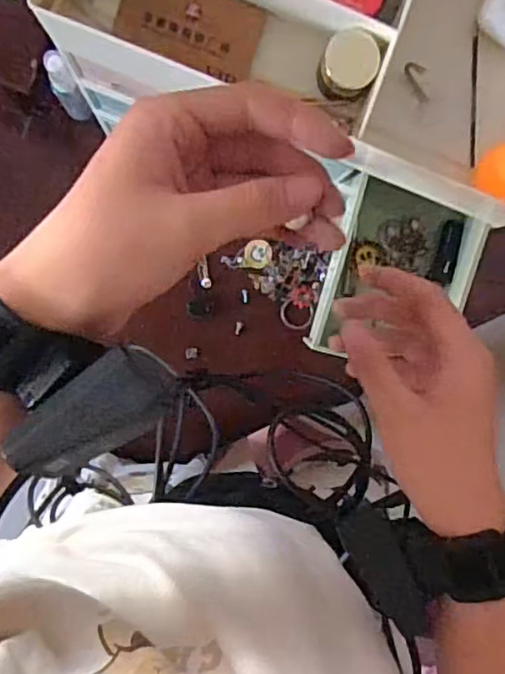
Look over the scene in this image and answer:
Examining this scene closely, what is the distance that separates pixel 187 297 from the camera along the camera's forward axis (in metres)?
0.667

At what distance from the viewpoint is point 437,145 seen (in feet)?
1.370

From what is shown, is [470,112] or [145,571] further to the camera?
[470,112]

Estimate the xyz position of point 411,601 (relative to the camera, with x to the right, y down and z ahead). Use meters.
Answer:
(0.089, 0.147, 0.329)

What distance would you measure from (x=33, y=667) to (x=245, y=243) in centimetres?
47.6

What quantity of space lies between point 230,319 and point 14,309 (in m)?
0.441

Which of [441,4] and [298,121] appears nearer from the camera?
[298,121]

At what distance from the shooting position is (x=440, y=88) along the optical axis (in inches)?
16.26

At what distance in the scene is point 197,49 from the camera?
402mm

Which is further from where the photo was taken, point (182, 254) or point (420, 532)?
point (420, 532)

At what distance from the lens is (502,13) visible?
15.52 inches

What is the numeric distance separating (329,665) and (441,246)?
12.31 inches

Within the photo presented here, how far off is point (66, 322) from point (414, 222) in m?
0.311

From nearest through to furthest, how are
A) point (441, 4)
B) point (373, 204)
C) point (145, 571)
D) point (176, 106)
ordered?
point (176, 106)
point (145, 571)
point (441, 4)
point (373, 204)

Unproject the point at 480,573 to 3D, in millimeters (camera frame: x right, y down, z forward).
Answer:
(117, 122, 306)

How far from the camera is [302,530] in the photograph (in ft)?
1.410

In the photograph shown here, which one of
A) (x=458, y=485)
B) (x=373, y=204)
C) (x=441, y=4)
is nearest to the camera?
(x=458, y=485)

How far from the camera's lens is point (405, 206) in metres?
0.474

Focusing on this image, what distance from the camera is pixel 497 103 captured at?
418 millimetres

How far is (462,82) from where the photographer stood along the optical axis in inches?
16.32

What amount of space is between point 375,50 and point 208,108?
0.173 m

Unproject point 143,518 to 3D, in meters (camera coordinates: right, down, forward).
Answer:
(-0.077, 0.128, 0.421)

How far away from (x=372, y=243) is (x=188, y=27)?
0.189m
